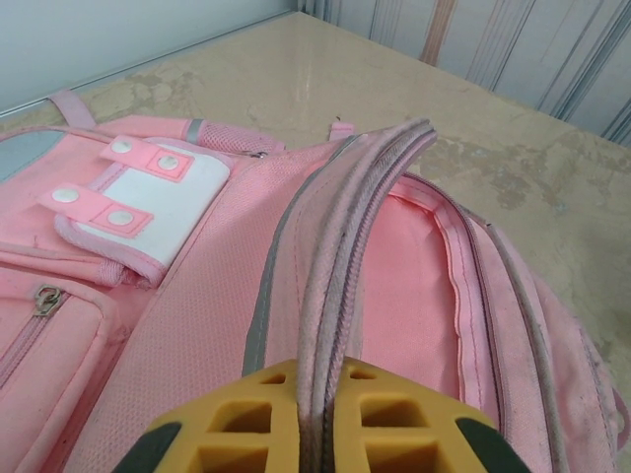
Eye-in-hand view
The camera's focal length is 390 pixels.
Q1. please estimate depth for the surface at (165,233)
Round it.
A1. Measured from the camera, the surface at (165,233) is 22cm away.

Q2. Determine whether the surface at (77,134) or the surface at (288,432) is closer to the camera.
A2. Comparing the surface at (77,134) and the surface at (288,432), the smaller distance from the camera belongs to the surface at (288,432).

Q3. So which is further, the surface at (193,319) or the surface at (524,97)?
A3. Checking the surface at (193,319) against the surface at (524,97), the farther from the camera turns out to be the surface at (524,97).

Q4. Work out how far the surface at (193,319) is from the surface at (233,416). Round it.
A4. The straight-line distance between the surface at (193,319) and the surface at (233,416) is 12cm.

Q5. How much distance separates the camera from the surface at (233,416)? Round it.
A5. The depth of the surface at (233,416) is 7cm.

